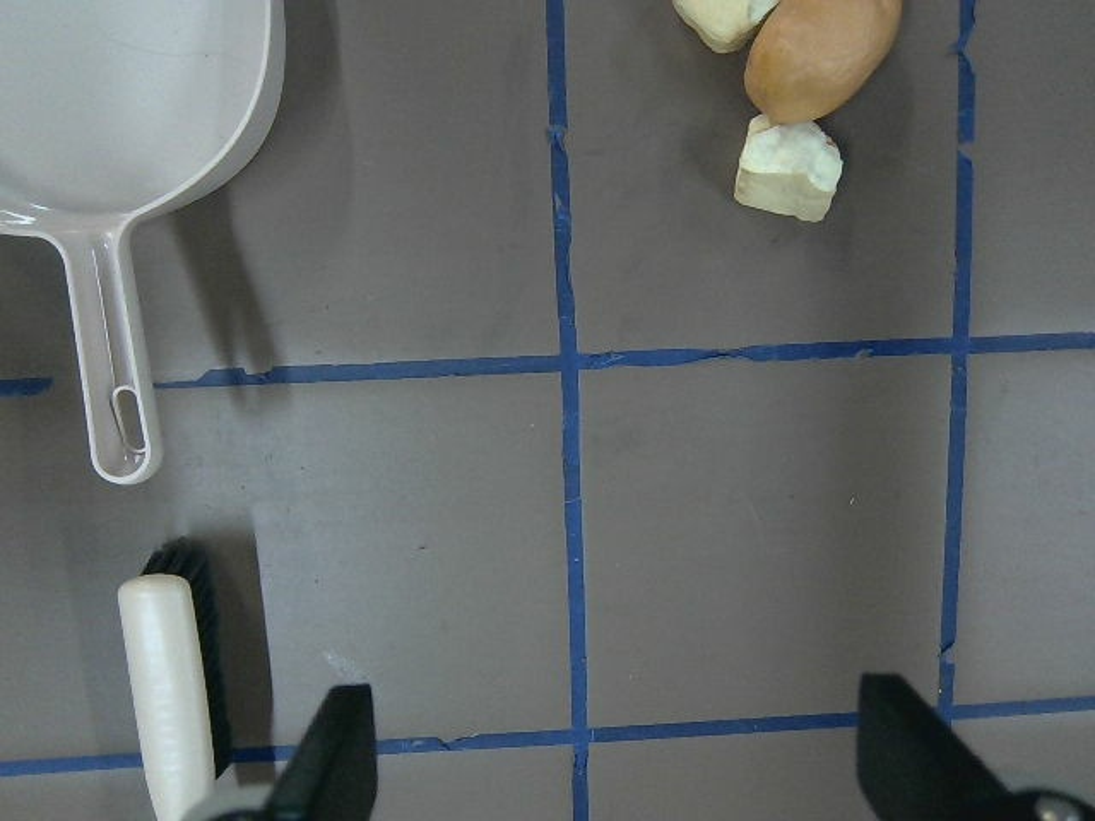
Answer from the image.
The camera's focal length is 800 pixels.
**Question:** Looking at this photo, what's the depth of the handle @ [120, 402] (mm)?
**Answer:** 397 mm

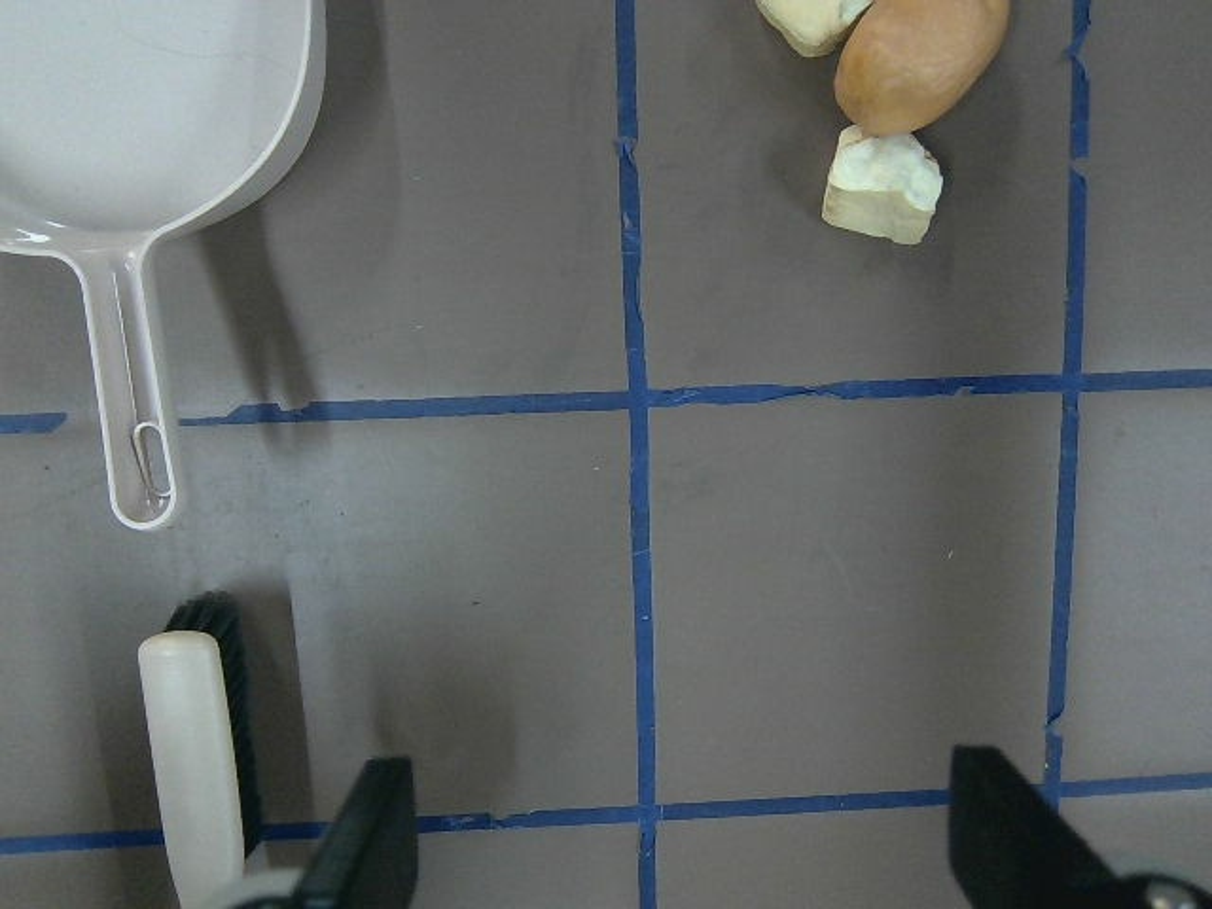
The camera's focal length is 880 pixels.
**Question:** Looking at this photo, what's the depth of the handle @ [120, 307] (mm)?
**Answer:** 395 mm

